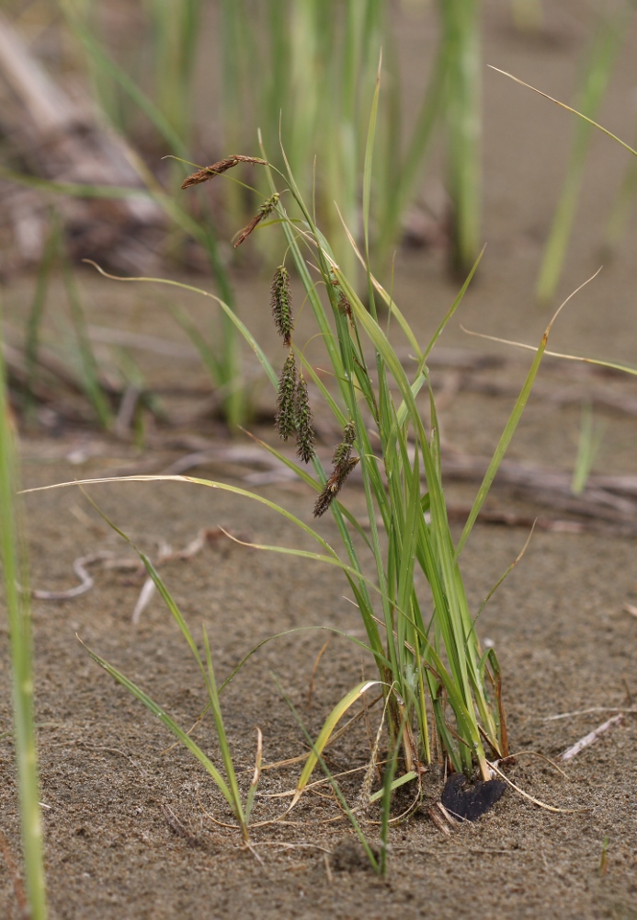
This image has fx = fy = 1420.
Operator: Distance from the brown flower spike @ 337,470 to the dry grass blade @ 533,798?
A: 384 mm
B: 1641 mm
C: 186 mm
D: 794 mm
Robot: C
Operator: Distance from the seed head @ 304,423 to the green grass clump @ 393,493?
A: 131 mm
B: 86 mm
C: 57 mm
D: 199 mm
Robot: C
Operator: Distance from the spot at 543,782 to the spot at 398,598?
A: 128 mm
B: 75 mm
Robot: A
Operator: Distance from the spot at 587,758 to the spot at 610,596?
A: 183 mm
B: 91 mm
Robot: A
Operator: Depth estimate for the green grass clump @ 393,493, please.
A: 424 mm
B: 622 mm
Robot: B
